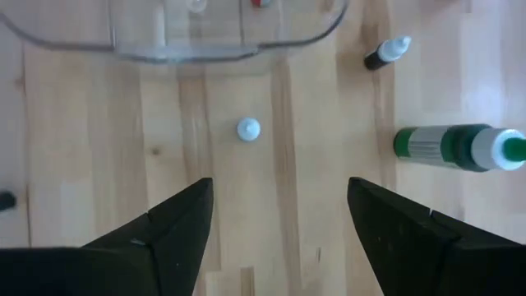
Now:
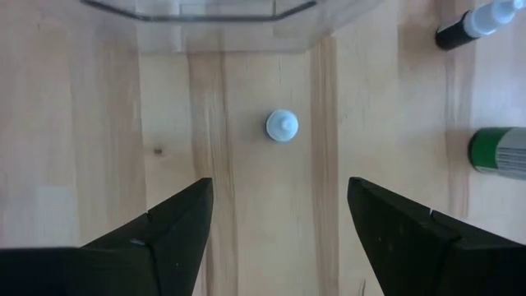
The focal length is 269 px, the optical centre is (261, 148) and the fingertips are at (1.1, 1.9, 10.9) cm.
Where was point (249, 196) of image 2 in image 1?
[227, 185]
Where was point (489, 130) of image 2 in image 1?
[408, 129]
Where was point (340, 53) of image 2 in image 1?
[293, 75]
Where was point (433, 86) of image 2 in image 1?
[364, 98]
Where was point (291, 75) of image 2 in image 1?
[255, 91]
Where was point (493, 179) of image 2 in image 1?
[415, 166]
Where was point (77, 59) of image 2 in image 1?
[92, 86]
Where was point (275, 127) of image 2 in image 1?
[243, 130]
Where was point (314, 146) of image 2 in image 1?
[274, 144]
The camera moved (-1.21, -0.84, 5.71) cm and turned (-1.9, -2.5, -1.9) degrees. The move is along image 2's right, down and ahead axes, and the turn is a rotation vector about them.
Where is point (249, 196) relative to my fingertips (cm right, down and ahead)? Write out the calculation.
Same point in image 1: (227, 185)
Lens distortion: small
With the camera's turn undone = (227, 185) rotated by (1.9, 2.5, 1.9) degrees = (238, 175)
Shift in y = 175 - 196 = -21 px
Pixels from centre = 175 - 148 = 27 px
Depth = (focal length * move down - pixels from centre * move ahead) / shift = (269 * (-0.84) - 27 * 5.71) / (-21) = (-225.96 - 154.17) / (-21) = -380.13 / (-21) = 18.1 cm
Right of the camera = (x - centre x) * depth / focal length = (249 - 261) * 18.1 / 269 = -0.8 cm
Down from the camera = (y - centre y) * depth / focal length = (196 - 148) * 18.1 / 269 = 3.2 cm
From the fingertips = (right, down, depth) - fingertips = (-0.8, 3.2, 18.1) - (1.1, 1.9, 10.9) = (-1.9, 1.3, 7.2) cm
If I closed now, would that point be between the fingertips? no
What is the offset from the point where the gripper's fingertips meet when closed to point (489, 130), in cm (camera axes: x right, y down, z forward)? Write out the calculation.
Same point in image 1: (408, 129)
Lens distortion: small
With the camera's turn undone = (408, 129) rotated by (1.9, 2.5, 1.9) degrees = (425, 125)
Shift in x = 425 - 489 = -64 px
Pixels from centre = 425 - 261 = 164 px
Depth = (focal length * move right - pixels from centre * move ahead) / shift = (269 * (-1.21) - 164 * 5.71) / (-64) = (-325.49 - 936.44) / (-64) = -1261.93 / (-64) = 19.7 cm
Right of the camera: about 17.0 cm
Down from the camera: about -1.3 cm
From the fingertips = (right, down, depth) - fingertips = (17.0, -1.3, 19.7) - (1.1, 1.9, 10.9) = (15.9, -3.2, 8.8) cm
If I closed now, would that point be between the fingertips? no
